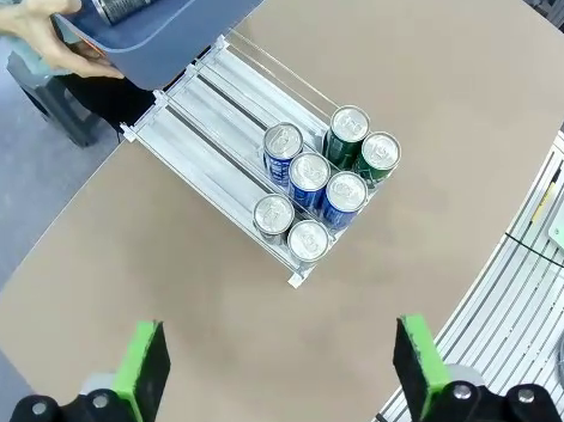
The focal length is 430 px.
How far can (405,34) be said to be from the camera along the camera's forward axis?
2.397 ft

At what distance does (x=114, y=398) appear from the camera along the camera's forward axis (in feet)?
0.327

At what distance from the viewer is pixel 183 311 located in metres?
0.636

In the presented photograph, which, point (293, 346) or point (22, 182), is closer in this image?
point (293, 346)

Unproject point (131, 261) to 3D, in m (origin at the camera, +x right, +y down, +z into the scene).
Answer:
(-0.238, 0.081, 0.650)

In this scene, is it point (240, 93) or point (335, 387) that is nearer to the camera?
point (335, 387)

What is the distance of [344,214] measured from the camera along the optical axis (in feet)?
1.761

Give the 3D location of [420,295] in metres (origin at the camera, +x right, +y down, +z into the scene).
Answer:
(0.216, 0.133, 0.640)

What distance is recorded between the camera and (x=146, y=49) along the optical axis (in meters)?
0.379

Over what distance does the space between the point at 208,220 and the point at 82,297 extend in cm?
24.6

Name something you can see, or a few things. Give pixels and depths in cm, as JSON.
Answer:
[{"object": "dispenser", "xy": [214, 95], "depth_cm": 69.8}, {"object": "table", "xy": [138, 262], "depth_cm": 65.0}]

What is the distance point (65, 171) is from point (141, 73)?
1.402 m

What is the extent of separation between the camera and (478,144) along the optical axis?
2.260 ft

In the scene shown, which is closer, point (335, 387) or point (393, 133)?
point (335, 387)

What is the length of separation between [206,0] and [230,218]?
1.142 ft

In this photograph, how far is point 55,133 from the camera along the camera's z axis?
64.42 inches

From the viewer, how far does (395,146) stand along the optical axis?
0.537 m

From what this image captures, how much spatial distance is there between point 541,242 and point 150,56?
814 millimetres
